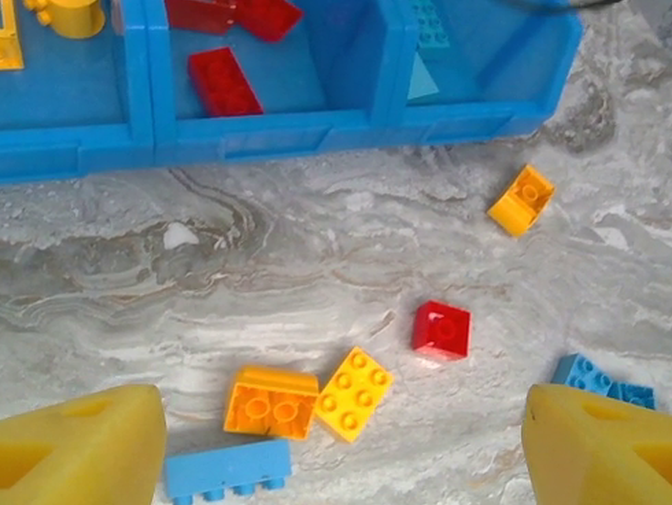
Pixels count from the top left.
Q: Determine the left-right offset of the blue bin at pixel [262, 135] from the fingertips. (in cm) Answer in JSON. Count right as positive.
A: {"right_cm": -5.1}
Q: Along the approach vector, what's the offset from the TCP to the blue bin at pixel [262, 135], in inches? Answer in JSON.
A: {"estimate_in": 10.2}
